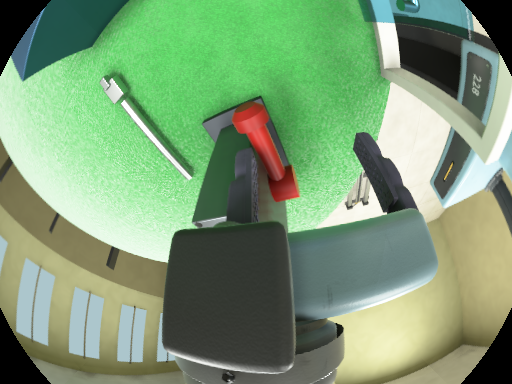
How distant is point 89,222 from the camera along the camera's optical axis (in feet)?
1.924

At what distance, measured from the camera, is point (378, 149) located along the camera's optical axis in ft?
0.278

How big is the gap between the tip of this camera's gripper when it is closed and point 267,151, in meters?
0.048

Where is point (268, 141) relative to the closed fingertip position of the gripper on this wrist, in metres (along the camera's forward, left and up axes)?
(0.038, -0.012, 0.022)

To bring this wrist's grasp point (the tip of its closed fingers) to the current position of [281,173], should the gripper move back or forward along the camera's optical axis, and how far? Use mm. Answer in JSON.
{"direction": "forward", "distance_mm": 69}

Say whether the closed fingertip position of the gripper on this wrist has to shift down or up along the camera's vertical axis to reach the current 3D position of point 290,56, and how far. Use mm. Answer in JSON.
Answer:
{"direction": "up", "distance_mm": 130}

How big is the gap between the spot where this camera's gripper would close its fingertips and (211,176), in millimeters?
59

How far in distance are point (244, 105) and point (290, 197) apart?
115 millimetres

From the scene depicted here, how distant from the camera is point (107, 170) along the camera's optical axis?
11.58 inches

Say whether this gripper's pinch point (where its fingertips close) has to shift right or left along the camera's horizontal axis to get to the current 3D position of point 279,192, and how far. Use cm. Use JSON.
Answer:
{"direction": "right", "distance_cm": 2.7}

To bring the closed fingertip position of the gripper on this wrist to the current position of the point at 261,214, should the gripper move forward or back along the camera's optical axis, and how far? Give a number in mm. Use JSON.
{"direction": "forward", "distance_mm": 30}

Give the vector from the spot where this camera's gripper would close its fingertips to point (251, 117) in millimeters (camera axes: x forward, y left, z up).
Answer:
(11, 3, 34)

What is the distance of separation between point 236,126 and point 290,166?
84 mm

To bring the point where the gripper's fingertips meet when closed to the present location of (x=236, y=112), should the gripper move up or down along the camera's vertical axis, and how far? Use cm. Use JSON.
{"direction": "up", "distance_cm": 4.2}

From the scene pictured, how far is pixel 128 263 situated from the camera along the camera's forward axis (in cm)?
227.1

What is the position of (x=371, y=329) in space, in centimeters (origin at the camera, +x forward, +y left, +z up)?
(174.8, -201.4, -239.7)

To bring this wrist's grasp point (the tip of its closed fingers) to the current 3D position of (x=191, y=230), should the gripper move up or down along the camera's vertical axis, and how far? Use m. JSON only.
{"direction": "down", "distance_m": 0.036}

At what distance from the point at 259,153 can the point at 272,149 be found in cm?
1.3

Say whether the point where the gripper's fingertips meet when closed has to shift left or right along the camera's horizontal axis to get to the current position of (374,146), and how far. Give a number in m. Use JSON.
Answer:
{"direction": "right", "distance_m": 0.075}

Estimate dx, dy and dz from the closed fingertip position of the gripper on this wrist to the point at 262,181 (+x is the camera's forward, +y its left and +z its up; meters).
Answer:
(0.057, -0.007, -0.015)
